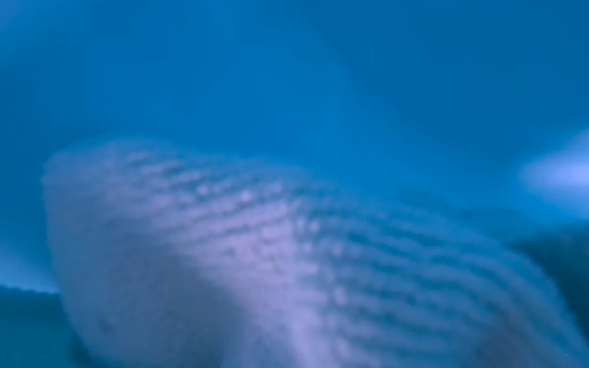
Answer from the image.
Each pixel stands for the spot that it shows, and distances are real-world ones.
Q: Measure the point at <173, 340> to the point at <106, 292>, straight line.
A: roughly 1.4 cm
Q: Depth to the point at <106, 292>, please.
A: roughly 7.2 cm
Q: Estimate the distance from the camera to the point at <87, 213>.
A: roughly 7.1 cm
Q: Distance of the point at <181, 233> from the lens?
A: roughly 6.8 cm
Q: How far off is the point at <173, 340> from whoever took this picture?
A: roughly 7.0 cm
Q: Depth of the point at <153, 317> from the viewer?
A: roughly 7.0 cm
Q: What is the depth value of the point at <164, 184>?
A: roughly 6.8 cm
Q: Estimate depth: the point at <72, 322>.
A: roughly 7.5 cm
